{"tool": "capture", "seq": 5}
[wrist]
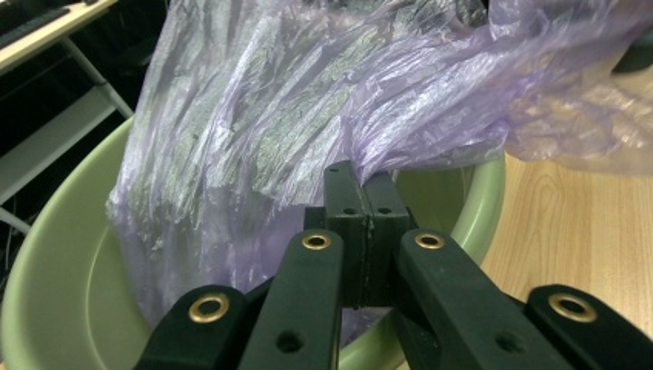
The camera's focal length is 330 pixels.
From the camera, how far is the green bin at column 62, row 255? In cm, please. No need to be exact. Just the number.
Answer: 16
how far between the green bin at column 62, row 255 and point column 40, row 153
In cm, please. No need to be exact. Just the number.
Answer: 190
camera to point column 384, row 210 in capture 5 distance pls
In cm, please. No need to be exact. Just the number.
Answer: 9
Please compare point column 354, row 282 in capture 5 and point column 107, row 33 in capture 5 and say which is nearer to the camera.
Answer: point column 354, row 282 in capture 5
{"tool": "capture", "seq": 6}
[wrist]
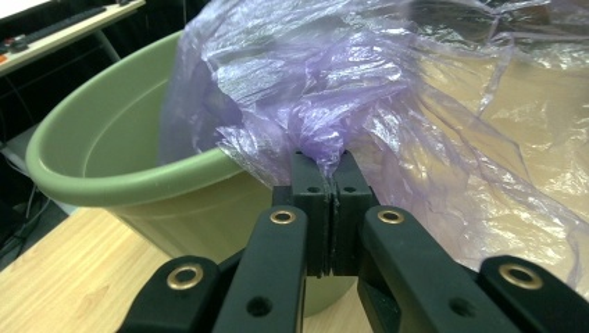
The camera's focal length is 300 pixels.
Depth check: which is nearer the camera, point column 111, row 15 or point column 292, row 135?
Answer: point column 292, row 135
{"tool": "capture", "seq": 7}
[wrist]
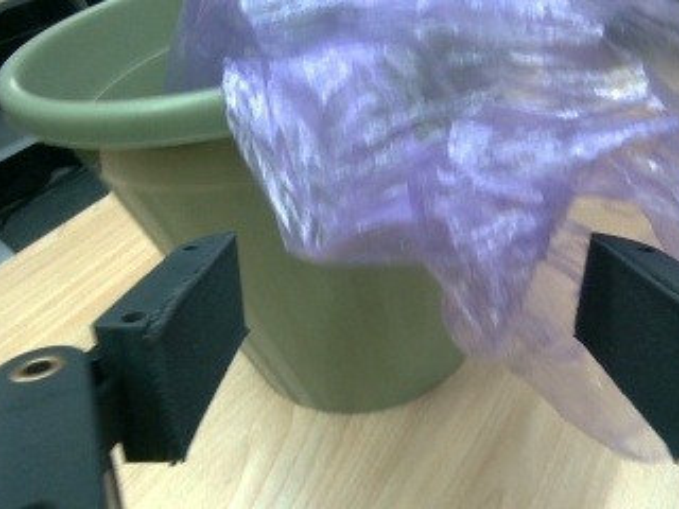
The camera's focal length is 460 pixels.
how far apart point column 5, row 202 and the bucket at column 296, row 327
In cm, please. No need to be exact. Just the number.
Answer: 216
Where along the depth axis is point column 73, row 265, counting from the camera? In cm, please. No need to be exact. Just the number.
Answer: 43
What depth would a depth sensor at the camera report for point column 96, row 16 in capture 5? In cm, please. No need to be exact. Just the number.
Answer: 139
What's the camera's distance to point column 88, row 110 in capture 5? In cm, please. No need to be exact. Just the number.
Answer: 175
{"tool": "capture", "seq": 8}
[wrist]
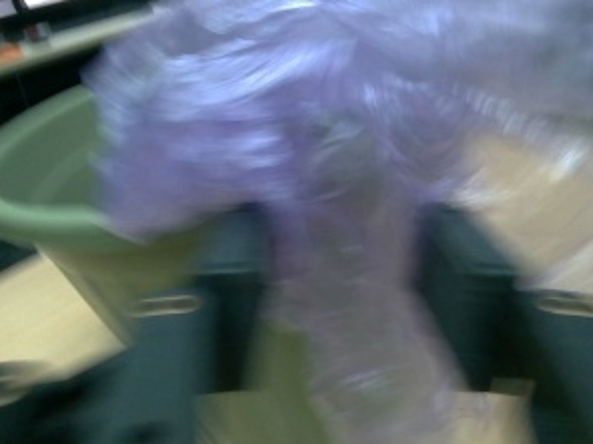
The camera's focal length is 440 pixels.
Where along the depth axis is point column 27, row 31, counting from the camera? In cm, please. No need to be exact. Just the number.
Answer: 159
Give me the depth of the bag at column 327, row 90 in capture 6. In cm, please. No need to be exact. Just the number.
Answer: 11
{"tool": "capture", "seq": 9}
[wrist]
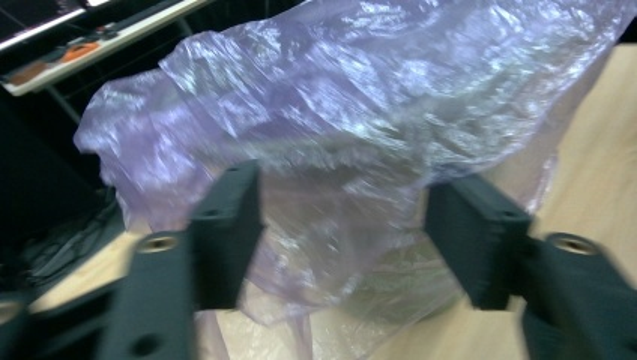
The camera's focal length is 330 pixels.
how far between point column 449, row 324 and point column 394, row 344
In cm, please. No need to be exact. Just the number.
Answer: 4
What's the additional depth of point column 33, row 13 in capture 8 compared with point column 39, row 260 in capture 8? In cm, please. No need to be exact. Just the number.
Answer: 114
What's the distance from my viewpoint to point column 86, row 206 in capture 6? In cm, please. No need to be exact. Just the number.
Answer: 12
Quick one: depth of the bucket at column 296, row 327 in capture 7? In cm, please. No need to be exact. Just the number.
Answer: 20
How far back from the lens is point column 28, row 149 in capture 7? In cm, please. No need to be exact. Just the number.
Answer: 194
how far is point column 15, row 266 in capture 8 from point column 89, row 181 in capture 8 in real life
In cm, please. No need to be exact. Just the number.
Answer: 177
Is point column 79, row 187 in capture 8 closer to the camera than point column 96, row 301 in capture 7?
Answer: yes
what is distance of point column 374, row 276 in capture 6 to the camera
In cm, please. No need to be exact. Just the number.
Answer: 7
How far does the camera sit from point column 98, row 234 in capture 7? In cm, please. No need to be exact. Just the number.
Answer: 46
